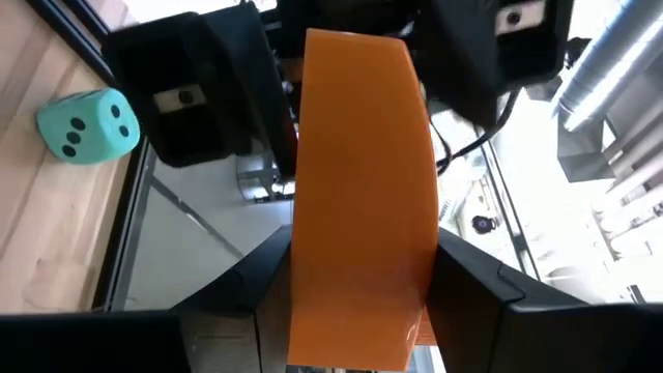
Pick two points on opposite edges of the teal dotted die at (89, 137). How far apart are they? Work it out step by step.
Actual size ≈ 8.7 cm
Edges: (81, 93), (95, 163)
Size in the image = sqrt((95 - 81)^2 + (163 - 93)^2) = 71 px
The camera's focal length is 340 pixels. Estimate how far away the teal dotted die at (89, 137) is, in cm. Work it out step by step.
Depth = focal length * actual size / size in the image = 340 * 8.7 / 71 = 41.7 cm
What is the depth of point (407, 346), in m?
0.09
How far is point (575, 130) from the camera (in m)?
3.22
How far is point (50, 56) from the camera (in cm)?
43.9
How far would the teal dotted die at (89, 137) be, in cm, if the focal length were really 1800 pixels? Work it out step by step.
Depth = focal length * actual size / size in the image = 1800 * 8.7 / 71 = 220.6 cm
